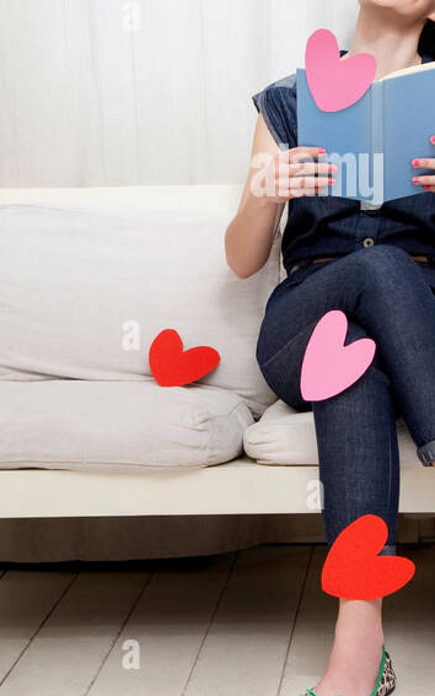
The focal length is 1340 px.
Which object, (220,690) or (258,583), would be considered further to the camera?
(258,583)

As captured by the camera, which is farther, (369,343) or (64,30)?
(64,30)

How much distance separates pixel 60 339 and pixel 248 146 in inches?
21.5

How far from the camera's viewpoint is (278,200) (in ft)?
6.78

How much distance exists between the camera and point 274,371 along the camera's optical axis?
6.93 feet

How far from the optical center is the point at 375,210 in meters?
2.14

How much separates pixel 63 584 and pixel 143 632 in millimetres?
361

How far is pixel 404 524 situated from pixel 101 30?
115 cm

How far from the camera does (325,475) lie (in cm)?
191

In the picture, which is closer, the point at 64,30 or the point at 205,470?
the point at 205,470

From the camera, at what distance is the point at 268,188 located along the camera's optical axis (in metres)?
2.06

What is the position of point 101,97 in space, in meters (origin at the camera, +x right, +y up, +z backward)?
(-0.23, 0.49, -2.63)

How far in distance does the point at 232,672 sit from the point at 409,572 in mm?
359

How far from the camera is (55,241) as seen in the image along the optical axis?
2480mm

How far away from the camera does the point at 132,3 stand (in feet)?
8.49

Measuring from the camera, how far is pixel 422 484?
1.95 meters

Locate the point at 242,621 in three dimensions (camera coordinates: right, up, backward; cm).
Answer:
(4, -46, -230)

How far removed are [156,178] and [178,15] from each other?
32 cm

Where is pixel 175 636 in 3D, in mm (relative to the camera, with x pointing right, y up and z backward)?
(-67, -469, -2252)

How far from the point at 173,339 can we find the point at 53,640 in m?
0.53

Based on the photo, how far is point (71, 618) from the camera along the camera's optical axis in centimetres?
239
